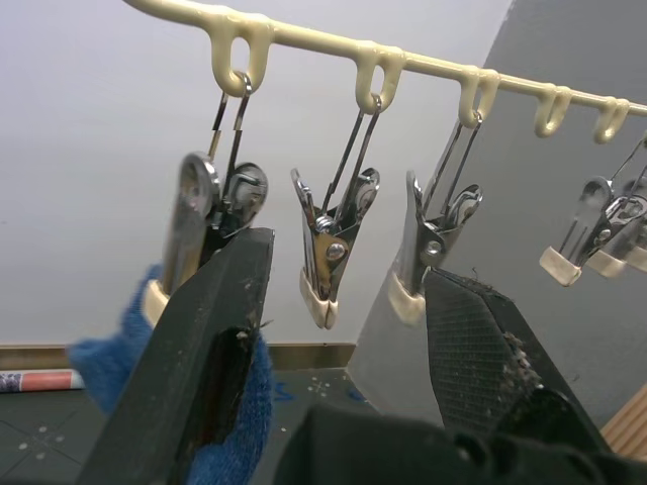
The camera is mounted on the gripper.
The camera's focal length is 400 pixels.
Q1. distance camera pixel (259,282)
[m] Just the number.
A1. 0.079

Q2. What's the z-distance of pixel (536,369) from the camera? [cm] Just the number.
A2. 6.7

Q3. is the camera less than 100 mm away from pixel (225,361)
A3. yes

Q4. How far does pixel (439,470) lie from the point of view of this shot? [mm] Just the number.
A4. 51

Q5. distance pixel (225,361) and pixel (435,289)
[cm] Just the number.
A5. 5.9

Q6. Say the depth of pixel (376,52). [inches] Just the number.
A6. 6.6

